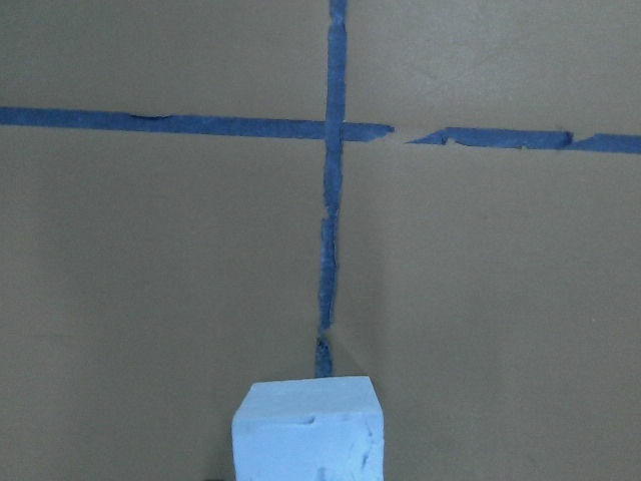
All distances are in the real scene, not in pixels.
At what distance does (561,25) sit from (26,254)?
1.017 ft

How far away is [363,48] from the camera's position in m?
0.249

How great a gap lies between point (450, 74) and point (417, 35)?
1.09 inches

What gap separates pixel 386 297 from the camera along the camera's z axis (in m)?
0.242

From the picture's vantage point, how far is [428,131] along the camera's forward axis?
0.809 ft

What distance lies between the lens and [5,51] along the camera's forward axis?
24.6 cm

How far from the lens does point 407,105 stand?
0.811 ft

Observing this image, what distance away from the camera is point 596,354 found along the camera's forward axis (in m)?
0.241

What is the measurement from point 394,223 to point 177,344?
0.129 m

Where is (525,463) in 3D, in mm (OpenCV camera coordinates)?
(105, 115, 237)

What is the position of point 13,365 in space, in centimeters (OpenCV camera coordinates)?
(-15.9, 6.5, 23.7)

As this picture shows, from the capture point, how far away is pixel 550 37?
9.86 inches

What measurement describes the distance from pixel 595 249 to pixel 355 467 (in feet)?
0.551

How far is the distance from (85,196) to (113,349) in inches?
3.18

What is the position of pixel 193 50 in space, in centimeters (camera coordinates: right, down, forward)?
(-6.8, -10.1, 24.7)

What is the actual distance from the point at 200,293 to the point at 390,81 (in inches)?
5.91

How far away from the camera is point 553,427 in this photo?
0.239m

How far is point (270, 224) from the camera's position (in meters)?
0.243
